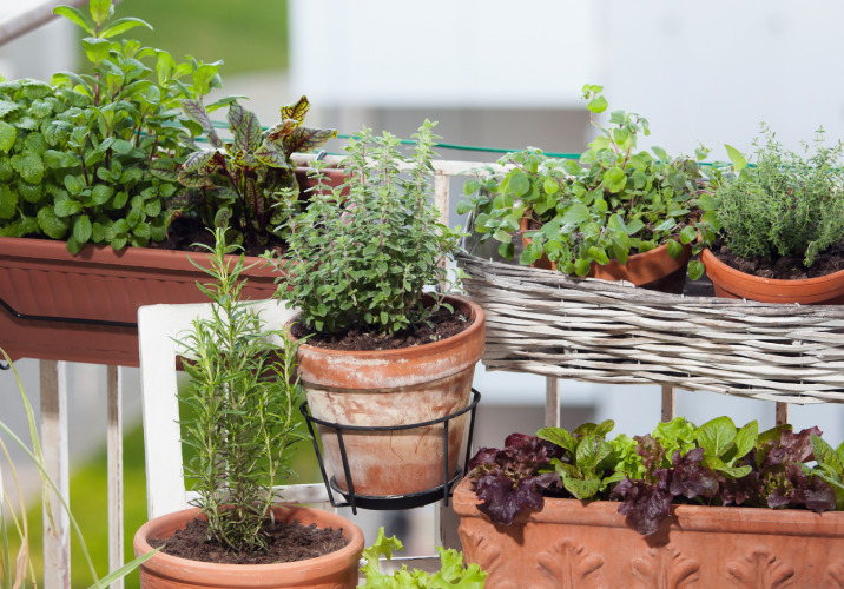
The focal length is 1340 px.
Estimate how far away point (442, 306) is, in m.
1.329
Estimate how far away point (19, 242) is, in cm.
145.0
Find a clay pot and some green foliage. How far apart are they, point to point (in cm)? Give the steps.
Clay pot: at (395, 405), depth ≈ 121.3 cm
Green foliage: at (238, 406), depth ≈ 118.2 cm
Offset across the image ≈ 13.8 cm
Depth offset = 121.3 - 118.2 = 3.1 cm
Total distance = √(offset across the image² + depth offset²) = √(13.8² + 3.1²) = 14.1 cm
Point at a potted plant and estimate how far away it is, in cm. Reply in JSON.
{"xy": [383, 319], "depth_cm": 122.2}
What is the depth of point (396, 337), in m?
1.249
